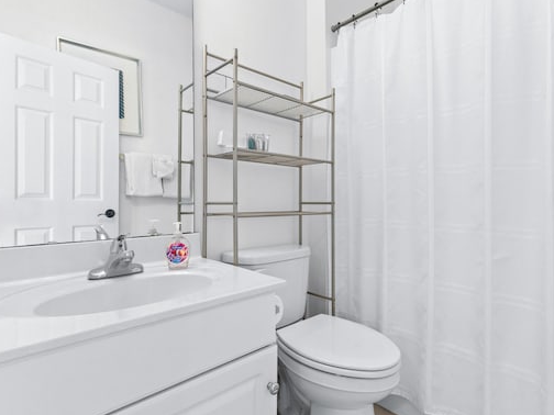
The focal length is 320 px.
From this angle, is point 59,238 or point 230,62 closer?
point 59,238

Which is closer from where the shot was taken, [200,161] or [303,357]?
[303,357]

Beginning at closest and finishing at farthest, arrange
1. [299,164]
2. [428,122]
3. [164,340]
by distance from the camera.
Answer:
[164,340] < [428,122] < [299,164]

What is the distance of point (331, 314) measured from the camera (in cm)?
160

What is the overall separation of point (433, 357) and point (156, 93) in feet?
4.89

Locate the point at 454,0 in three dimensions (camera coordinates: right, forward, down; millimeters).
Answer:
(695, 1212, -809)

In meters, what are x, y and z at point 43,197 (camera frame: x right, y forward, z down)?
(-0.69, 1.02, -0.03)

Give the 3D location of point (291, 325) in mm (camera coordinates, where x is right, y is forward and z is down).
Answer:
(66, 1350, 500)

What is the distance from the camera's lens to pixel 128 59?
1.17 meters

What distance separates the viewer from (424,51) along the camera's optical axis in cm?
130

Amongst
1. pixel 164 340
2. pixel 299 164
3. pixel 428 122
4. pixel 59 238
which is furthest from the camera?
pixel 299 164

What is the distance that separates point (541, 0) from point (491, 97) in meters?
0.32

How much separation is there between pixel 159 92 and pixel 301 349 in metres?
1.08

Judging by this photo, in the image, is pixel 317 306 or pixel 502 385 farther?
pixel 317 306

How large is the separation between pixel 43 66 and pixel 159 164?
423mm

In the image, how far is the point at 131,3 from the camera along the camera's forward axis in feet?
3.90

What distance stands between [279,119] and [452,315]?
122cm

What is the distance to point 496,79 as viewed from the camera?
1090 mm

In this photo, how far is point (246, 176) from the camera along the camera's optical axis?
61.3 inches

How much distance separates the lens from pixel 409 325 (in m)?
1.34

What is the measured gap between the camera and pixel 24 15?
3.31ft

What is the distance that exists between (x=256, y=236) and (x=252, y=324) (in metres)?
0.73

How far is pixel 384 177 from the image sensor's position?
55.9 inches
